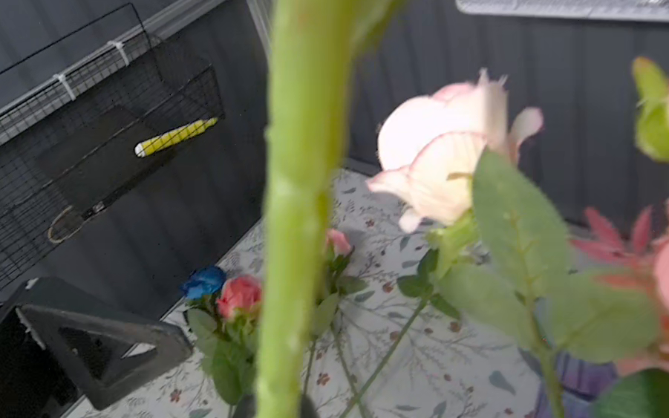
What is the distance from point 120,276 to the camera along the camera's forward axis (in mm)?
784

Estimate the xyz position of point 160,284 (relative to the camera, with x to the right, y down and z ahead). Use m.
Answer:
(-0.301, 0.118, 0.848)

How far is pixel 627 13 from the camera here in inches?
15.81

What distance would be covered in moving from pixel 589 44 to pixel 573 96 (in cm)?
7.1

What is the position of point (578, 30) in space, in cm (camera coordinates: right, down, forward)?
(26.8, -19.1, 57.4)

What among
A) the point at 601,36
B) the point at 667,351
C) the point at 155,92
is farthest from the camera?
the point at 155,92

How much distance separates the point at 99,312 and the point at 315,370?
0.494 meters

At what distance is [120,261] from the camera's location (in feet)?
2.548

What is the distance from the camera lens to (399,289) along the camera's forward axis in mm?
730

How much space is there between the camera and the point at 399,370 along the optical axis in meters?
0.647

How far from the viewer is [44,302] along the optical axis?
0.699 feet

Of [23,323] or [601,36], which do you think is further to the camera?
[601,36]

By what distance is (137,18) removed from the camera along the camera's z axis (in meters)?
0.676

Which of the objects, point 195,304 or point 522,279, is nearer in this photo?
point 522,279

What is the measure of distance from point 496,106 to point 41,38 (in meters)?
0.598

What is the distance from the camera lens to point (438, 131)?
0.234m

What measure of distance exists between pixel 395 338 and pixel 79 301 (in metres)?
0.514

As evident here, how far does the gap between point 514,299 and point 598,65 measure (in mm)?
460

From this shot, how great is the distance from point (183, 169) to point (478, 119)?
0.673m

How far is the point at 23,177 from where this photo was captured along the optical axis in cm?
61.7

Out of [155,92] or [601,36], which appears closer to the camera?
[601,36]

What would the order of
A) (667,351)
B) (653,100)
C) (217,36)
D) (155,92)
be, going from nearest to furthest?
(653,100) < (667,351) < (155,92) < (217,36)

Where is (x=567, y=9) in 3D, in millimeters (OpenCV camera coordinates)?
(194, -160, 431)
